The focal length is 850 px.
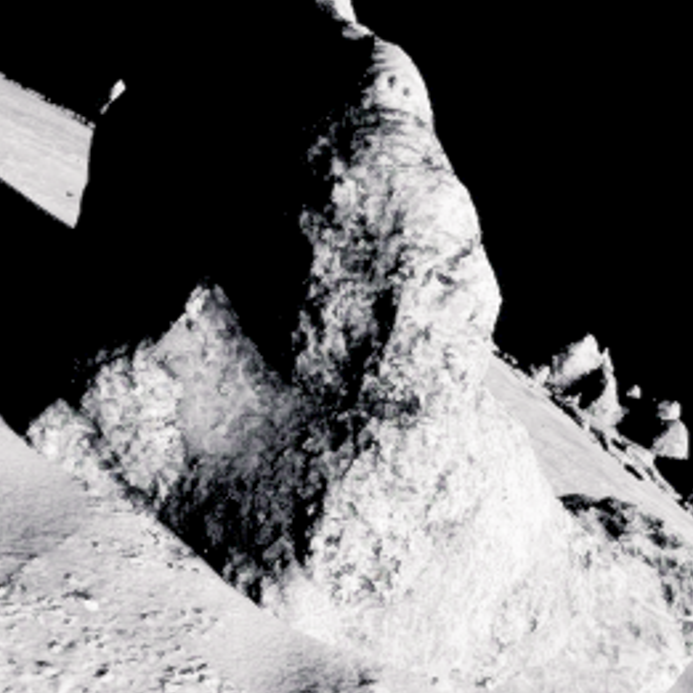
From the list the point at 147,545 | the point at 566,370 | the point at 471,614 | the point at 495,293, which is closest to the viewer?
the point at 147,545

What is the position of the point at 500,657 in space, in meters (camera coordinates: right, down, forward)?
(0.74, 1.47, 3.89)

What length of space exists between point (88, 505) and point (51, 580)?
584 millimetres

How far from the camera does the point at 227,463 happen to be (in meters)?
3.43

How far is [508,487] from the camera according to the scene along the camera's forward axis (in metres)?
3.90

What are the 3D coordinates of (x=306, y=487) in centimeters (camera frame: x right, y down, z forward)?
(-14, 56, 334)

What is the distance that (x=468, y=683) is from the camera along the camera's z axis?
145 inches

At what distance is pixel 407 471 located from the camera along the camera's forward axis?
11.1ft

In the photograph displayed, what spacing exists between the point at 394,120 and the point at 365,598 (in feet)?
6.44

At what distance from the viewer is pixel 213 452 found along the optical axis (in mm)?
3452

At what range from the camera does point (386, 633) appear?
342cm

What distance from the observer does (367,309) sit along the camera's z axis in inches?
134

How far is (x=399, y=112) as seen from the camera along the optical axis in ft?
11.7

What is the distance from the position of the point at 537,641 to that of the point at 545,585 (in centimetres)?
29

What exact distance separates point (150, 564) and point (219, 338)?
944 mm

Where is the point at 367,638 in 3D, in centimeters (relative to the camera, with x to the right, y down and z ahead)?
(10, 119, 338)

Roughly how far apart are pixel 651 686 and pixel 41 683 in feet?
12.6

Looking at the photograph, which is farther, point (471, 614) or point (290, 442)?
point (471, 614)

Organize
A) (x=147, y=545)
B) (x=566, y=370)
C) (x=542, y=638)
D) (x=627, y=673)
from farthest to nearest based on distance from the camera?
(x=566, y=370)
(x=627, y=673)
(x=542, y=638)
(x=147, y=545)

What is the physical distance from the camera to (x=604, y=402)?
98.3 ft

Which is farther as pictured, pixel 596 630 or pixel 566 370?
pixel 566 370

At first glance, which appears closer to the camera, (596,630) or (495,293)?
(495,293)

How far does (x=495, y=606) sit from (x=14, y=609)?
2205mm
